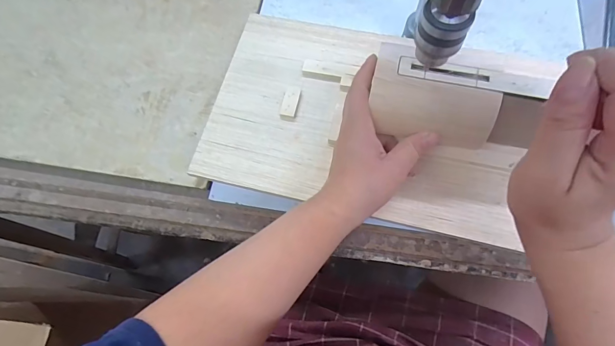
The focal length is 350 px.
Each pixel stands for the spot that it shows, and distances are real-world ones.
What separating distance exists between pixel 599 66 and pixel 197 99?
0.365 meters

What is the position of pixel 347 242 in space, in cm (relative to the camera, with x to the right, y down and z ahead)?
(4.2, 7.3, 37.3)

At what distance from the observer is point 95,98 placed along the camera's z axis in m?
0.415

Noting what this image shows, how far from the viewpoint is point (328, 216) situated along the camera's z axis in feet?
0.894

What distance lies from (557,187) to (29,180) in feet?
1.658

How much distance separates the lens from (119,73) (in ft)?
1.402

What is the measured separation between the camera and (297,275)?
268 mm

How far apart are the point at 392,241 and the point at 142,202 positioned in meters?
0.277

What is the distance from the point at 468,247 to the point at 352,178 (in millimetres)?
170

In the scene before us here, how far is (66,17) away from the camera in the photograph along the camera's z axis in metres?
0.460

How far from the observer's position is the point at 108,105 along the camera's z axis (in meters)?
0.410

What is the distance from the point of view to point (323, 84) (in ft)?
1.256

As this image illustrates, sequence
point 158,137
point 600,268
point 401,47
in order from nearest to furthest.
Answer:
point 600,268, point 401,47, point 158,137

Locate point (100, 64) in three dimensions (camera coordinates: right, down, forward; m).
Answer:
(-0.254, -0.133, 0.432)

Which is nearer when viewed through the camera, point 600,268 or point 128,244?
point 600,268

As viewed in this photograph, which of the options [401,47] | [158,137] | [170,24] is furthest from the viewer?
[170,24]

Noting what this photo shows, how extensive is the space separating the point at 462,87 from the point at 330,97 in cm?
14.0

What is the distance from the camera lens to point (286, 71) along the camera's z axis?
0.391 meters

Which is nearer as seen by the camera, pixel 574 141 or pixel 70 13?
pixel 574 141

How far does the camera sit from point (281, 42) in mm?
403

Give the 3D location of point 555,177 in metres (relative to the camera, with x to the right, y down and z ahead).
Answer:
(0.122, 0.002, 0.173)

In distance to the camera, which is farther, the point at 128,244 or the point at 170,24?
the point at 128,244

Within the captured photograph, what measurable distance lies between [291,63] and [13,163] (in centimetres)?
33.8
